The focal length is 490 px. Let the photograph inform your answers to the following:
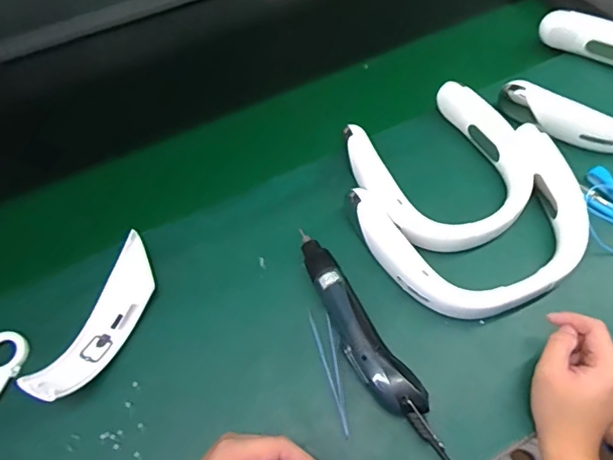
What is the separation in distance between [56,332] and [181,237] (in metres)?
0.158

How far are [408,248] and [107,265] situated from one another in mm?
328

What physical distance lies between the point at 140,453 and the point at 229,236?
240 millimetres

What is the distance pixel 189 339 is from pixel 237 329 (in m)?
0.050

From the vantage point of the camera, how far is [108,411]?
1.620 ft

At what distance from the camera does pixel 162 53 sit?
1839 mm

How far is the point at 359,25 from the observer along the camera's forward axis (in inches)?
82.68

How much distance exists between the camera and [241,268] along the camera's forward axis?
0.568 meters

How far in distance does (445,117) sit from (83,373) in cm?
50.6

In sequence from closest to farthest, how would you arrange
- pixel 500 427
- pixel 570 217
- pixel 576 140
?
pixel 500 427 < pixel 570 217 < pixel 576 140

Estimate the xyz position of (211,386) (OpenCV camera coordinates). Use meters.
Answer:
(-0.094, 0.156, 0.502)

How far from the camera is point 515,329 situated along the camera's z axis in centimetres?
49.8

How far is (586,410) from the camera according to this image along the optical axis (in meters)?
0.403

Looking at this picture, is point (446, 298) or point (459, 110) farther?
point (459, 110)

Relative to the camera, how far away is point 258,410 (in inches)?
19.07

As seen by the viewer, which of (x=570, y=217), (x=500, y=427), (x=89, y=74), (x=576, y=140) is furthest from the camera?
(x=89, y=74)

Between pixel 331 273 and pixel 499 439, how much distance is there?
0.738ft

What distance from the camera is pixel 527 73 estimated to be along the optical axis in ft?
2.279

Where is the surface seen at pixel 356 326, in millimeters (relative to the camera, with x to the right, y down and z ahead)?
(51, 96, 488)

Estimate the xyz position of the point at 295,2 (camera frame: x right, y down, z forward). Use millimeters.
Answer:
(-42, -917, 1975)

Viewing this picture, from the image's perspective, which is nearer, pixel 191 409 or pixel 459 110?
pixel 191 409

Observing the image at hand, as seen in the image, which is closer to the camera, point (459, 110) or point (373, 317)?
point (373, 317)

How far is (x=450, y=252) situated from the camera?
543 mm
